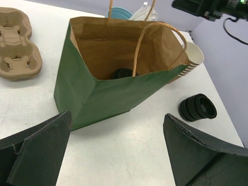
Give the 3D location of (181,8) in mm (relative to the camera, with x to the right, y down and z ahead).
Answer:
(134, -198, 396)

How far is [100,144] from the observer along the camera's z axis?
458 mm

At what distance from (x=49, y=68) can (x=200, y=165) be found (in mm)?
502

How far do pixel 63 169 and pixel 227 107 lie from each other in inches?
31.17

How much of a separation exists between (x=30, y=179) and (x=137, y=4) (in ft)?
2.58

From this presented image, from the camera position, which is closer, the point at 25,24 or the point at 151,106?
the point at 25,24

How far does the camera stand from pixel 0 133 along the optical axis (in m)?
0.37

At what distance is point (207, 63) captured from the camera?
36.08 inches

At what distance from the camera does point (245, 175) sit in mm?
52

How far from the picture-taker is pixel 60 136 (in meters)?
0.12

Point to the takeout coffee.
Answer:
(124, 74)

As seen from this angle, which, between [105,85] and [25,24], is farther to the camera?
[25,24]

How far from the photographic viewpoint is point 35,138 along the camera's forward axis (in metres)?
0.09

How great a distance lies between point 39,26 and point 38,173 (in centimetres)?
57.0

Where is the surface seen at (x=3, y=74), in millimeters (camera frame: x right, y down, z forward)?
(-275, -43, 379)

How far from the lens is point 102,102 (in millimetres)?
314

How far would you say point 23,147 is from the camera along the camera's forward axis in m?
0.08

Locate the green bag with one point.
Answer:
(98, 99)

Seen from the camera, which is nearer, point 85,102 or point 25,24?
point 85,102
